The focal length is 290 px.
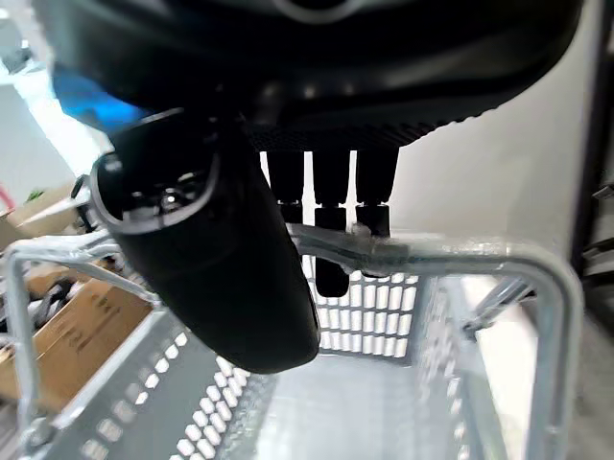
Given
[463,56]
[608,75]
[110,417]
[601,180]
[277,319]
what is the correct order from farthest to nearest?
[601,180]
[608,75]
[110,417]
[277,319]
[463,56]

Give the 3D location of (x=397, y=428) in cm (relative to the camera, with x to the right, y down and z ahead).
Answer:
(9.7, 20.3, 31.2)

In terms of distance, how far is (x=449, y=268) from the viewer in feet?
0.35

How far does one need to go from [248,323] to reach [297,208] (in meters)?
0.07

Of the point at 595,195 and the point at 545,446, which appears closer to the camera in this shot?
the point at 545,446

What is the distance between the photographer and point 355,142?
7.4 cm

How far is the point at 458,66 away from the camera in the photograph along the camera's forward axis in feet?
0.15

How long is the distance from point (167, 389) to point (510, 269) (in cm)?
28.1

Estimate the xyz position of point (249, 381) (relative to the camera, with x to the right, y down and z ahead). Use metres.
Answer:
(-0.077, 0.191, 0.390)

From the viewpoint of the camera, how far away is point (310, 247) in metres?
0.10

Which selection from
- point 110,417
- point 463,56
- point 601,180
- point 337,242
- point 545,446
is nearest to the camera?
point 463,56

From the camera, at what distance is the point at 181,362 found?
259 mm

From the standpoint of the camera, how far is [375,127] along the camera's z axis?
0.208 ft

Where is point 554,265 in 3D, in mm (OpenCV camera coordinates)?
(90, 10, 106)

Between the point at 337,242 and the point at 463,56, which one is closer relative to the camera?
the point at 463,56

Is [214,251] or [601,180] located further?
[601,180]

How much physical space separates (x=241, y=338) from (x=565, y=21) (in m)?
0.08

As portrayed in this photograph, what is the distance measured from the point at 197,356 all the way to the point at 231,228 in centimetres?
25.9

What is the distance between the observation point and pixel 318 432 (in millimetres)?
349

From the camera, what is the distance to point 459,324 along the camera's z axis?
0.20 metres

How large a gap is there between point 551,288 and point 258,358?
0.11m

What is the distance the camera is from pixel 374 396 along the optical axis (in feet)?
1.14

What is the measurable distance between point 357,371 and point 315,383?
62 millimetres
